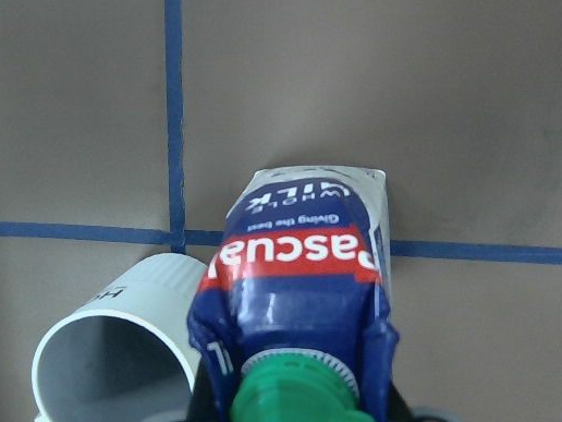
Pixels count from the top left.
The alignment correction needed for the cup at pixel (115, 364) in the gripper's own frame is 0.092 metres left and 0.053 metres down.
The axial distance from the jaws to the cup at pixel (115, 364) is 0.136 metres.
